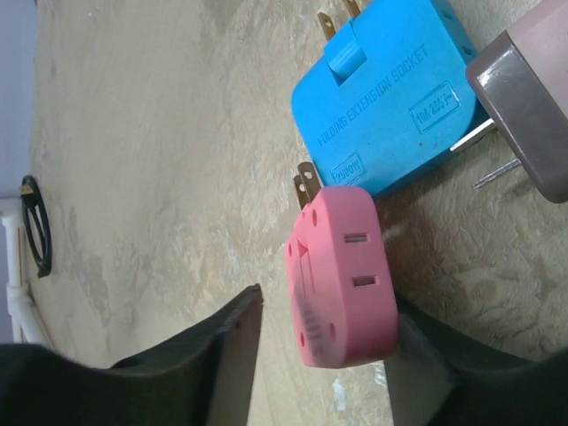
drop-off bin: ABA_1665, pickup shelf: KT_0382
Prompt: Which one's further back, the blue adapter @ (x=390, y=98) or the spot at pixel (x=193, y=173)?
Response: spot at pixel (x=193, y=173)

Prompt: Give me the range from the camera to the spot at pixel (x=428, y=397). (in cm)
Response: 7.0

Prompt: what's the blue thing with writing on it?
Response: a folding extension socket

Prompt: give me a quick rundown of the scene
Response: Dark gripper fingers are around a pink plug adapter on a worn tan surface. A blue folding extension socket sits next to it, with a greyish-pink block with metal prongs at the right edge. Off to the left there's a white pipe-like piece and a black loop.

Prompt: Guess how far the pink plug @ (x=336, y=267) is from the lens. (in cm)
Response: 10.8

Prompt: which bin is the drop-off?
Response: ABA_1665

Prompt: distance from camera to the spot at pixel (x=549, y=313) (cm)?
Response: 10.5

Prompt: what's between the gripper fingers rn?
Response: a pink plug adapter

